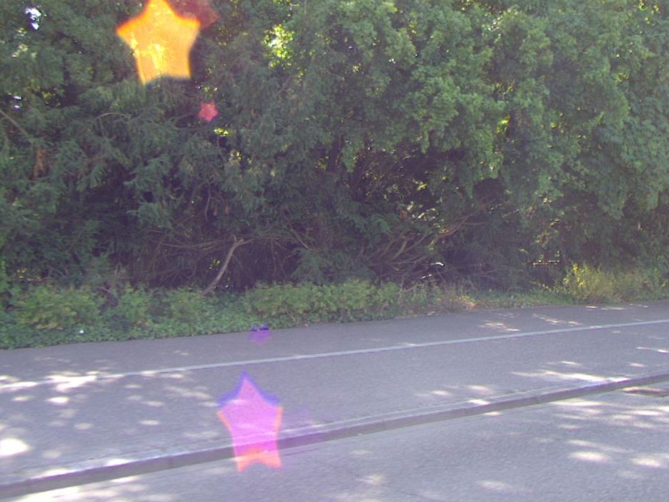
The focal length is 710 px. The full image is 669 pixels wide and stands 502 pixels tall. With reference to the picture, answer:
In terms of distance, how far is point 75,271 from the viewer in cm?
1021

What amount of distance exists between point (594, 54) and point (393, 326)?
6.09 metres

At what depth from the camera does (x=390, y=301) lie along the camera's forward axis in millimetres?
12746

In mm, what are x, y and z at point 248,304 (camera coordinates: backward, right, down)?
(-11012, -1368, 812)

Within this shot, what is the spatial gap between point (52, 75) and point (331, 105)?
474 cm

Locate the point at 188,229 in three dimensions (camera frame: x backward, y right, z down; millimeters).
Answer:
(-13435, -2832, -390)

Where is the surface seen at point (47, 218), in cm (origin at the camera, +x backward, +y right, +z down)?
(-1006, -429, -45)

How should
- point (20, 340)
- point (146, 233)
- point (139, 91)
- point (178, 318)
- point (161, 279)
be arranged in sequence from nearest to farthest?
point (20, 340) → point (178, 318) → point (139, 91) → point (146, 233) → point (161, 279)

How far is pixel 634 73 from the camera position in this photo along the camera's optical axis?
1646 cm

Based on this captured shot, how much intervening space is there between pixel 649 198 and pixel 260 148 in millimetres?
9861

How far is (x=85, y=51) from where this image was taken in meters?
10.6

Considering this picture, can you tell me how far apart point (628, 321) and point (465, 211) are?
4000mm

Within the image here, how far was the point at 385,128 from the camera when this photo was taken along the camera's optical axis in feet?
39.0

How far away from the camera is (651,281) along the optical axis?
1758 centimetres

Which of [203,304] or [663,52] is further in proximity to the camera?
[663,52]

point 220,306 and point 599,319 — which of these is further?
point 599,319

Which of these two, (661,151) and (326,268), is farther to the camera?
(661,151)

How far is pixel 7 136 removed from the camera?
34.5 feet

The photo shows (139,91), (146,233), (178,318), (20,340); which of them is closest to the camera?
(20,340)

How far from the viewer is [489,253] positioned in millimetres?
16471

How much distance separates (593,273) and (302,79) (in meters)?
8.54

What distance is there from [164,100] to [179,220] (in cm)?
226

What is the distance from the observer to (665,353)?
9.95 meters
